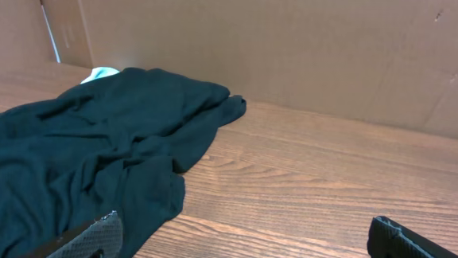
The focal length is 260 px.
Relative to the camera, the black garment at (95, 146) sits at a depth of 307 mm.
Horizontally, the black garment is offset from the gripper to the left.
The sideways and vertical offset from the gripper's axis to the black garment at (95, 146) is 181 mm to the left and 76 mm down.
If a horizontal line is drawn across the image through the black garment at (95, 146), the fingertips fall below it.
